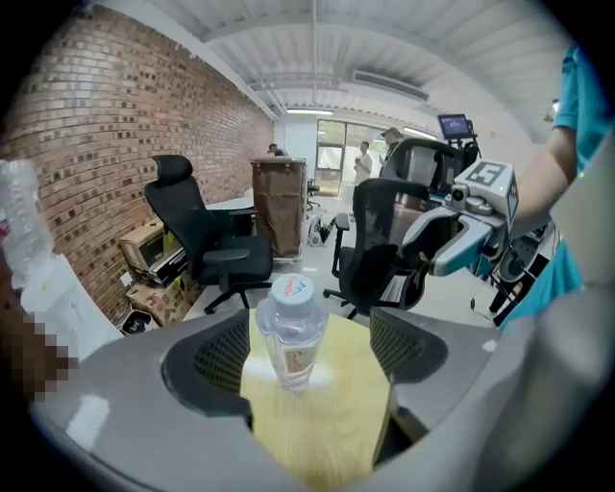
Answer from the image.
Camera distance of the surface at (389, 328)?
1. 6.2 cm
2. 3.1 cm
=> 1
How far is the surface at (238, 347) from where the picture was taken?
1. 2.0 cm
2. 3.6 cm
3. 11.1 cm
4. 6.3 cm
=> 4
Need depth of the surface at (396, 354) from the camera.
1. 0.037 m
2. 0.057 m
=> 2
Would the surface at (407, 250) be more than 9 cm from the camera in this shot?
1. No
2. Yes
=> 2
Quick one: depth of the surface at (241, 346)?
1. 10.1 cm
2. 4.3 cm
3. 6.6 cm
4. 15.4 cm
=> 3
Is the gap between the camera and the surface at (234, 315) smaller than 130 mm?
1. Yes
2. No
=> 1
